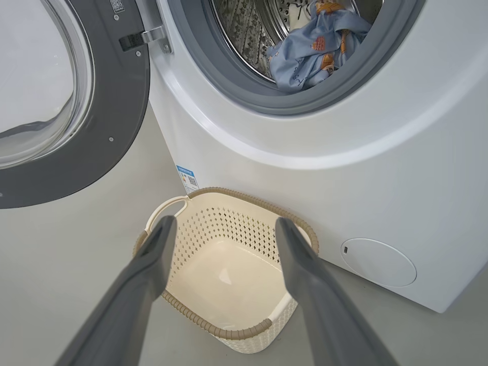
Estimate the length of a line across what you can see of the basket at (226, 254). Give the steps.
True span ≈ 22.0 cm
Opposite edges: (188, 317), (261, 200)
Span in pixels = sqrt((261 - 188)^2 + (317 - 200)^2) = 138 px
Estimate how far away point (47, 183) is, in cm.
38.3
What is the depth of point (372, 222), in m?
0.33
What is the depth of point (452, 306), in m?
0.36
